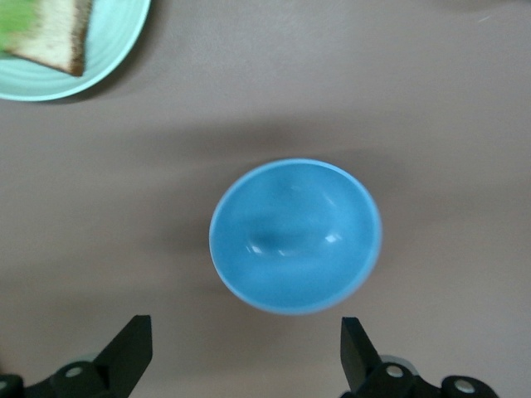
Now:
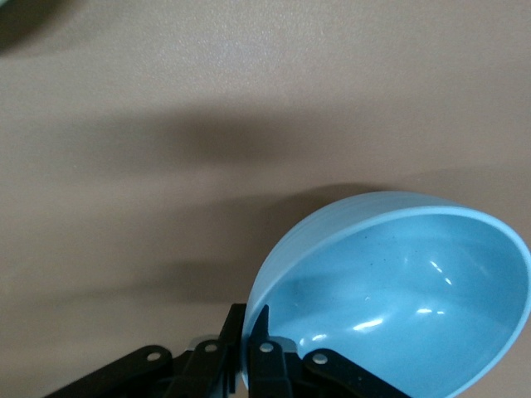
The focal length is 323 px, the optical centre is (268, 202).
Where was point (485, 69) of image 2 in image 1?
[371, 106]
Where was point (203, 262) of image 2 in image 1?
[204, 220]
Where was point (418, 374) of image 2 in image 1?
[329, 286]
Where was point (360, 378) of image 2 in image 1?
on the gripper
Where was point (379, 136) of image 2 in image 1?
[309, 144]
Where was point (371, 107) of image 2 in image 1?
[303, 127]
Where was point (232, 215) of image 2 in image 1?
[221, 190]
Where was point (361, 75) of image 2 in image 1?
[296, 109]
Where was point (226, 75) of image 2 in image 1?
[218, 109]
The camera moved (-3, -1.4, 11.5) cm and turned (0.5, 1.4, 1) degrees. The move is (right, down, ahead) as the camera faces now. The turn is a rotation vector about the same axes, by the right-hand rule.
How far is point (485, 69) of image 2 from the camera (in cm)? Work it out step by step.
Match in image 1: (371, 106)
Lens distortion: small
Corrected for the turn = (371, 106) rotated by (-0.5, -1.4, -1) degrees = (360, 108)
Shift in x = 360 − 485 = -125 px
Pixels from centre = 360 − 268 = 92 px
Depth = (focal length × move right − pixels from centre × move ahead) / shift = (323 × (-3) − 92 × 11.5) / (-125) = (-969 − 1058) / (-125) = -2027 / (-125) = 16.2 cm
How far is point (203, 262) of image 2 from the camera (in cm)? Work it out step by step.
Match in image 1: (204, 220)
Lens distortion: small
Corrected for the turn = (204, 220) rotated by (-0.5, -1.4, -1) degrees = (196, 224)
Shift in y = 224 − 262 = -38 px
Pixels from centre = 224 − 202 = 22 px
Depth = (focal length × move down − pixels from centre × move ahead) / shift = (323 × (-1.4) − 22 × 11.5) / (-38) = (-452.2 − 253) / (-38) = -705.2 / (-38) = 18.6 cm
